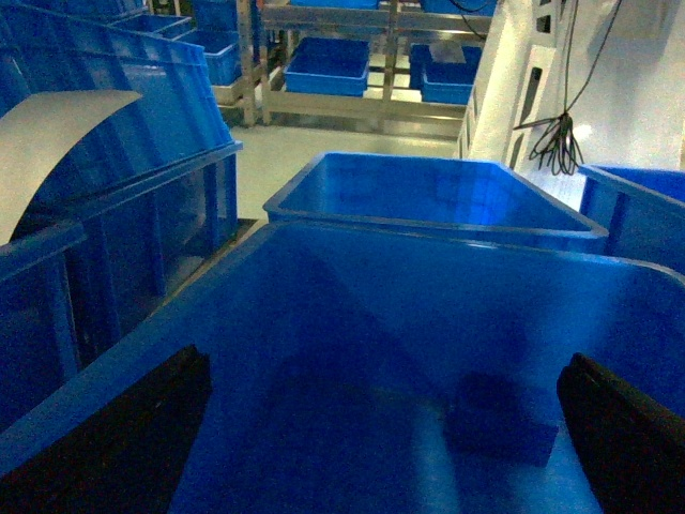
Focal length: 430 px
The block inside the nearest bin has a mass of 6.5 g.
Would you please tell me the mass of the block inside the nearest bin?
The block inside the nearest bin has a mass of 6.5 g.
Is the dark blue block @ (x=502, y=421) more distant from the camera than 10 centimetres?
Yes.
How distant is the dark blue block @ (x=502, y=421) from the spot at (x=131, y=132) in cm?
48.1 centimetres.
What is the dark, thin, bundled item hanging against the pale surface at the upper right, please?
A bundle of cable
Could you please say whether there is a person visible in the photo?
No, there isn't.
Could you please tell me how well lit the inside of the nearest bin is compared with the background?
The inside of the nearest bin is dim and shadowy, while the background is much brighter.
